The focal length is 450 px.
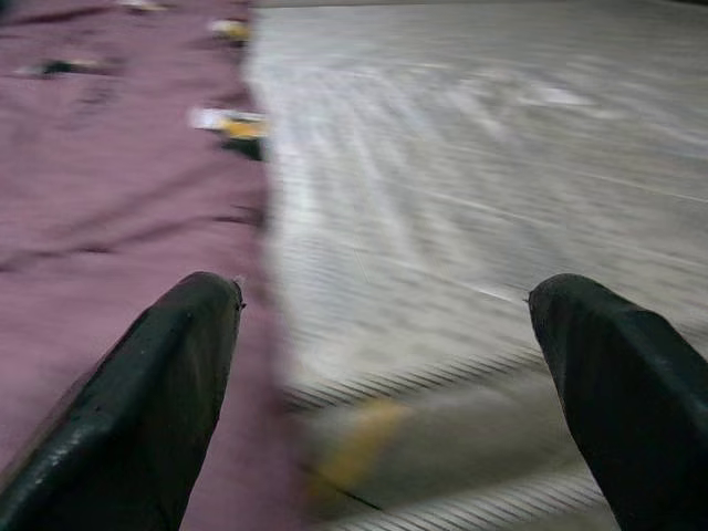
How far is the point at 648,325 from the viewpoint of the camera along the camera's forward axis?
0.235 ft

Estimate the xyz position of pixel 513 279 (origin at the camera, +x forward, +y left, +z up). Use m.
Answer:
(0.284, -0.100, -0.012)

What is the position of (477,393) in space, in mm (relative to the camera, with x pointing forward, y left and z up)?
(224, -61, -65)

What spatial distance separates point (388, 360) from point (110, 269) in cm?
16.8

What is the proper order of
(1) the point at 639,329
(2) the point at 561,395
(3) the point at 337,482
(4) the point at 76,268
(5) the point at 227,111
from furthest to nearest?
(5) the point at 227,111 → (4) the point at 76,268 → (3) the point at 337,482 → (2) the point at 561,395 → (1) the point at 639,329

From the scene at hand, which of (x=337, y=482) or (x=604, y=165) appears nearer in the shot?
(x=337, y=482)

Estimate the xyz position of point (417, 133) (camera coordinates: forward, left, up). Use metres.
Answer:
(0.483, -0.068, 0.136)

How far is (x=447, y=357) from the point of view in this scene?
0.234 meters

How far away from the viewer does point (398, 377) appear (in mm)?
225

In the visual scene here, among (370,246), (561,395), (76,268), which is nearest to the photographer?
(561,395)

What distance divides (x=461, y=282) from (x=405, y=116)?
0.302 metres

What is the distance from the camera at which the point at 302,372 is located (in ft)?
0.741

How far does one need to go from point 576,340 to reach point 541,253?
238 millimetres

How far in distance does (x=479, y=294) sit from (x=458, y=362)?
5.6cm

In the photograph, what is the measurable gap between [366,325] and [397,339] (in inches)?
0.75

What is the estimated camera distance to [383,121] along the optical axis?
1.688 ft

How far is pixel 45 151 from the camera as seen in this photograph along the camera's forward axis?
38.8 cm

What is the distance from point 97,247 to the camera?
0.261 m

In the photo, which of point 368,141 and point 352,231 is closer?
point 352,231

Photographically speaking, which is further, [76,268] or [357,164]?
[357,164]

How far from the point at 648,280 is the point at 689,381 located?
0.263 meters

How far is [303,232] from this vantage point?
32.8 centimetres

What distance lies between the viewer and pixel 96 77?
539 millimetres
